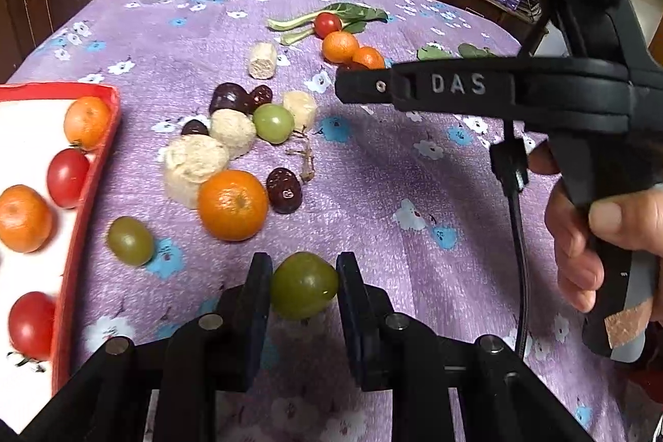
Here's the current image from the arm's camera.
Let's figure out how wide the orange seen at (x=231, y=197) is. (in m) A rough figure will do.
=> 0.03 metres
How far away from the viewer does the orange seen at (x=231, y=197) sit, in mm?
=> 144 millimetres
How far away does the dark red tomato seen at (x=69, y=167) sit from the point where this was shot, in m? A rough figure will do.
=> 0.14 metres
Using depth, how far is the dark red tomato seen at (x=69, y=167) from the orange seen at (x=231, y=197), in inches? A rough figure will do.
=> 4 inches
